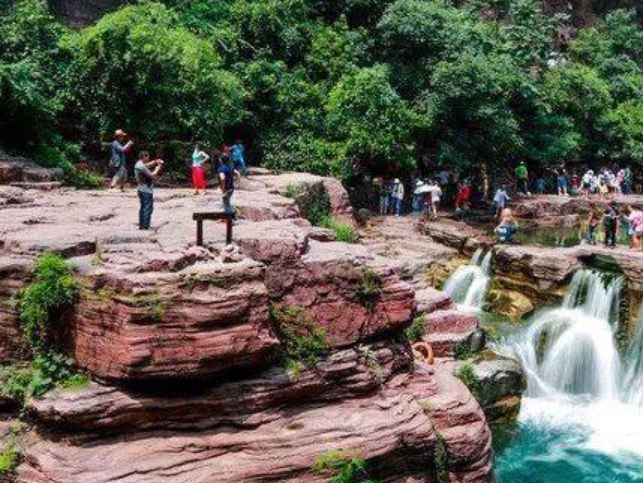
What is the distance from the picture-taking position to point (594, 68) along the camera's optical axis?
2936cm

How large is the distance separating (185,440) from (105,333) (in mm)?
1388

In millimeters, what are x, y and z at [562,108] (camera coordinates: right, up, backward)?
(9809, 5367, -25100)

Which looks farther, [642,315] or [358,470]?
[642,315]

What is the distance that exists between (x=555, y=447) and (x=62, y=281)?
27.1 feet

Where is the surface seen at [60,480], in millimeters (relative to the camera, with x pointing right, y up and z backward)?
(-2435, -2274, -6819)

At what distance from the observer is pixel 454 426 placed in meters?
8.42

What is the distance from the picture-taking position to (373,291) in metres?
8.92

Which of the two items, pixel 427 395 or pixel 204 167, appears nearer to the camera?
pixel 427 395

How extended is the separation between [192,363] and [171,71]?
10.9m

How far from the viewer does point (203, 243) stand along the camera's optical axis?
8121 millimetres

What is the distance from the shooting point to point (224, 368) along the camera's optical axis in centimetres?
738

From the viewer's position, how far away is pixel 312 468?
24.3 feet

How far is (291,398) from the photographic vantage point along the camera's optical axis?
312 inches

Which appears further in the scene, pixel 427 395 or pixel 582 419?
pixel 582 419

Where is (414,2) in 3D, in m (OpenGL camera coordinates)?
(3.20, 8.04, -21.32)

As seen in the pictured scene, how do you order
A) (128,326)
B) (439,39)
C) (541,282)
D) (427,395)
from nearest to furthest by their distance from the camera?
(128,326)
(427,395)
(541,282)
(439,39)

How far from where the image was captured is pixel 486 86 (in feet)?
66.5

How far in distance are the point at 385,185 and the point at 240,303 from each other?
46.0ft

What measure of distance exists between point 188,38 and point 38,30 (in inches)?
131

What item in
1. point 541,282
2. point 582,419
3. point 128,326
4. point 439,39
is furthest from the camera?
point 439,39

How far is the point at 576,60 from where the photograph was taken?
97.6 ft

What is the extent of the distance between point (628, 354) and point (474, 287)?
3.96 metres
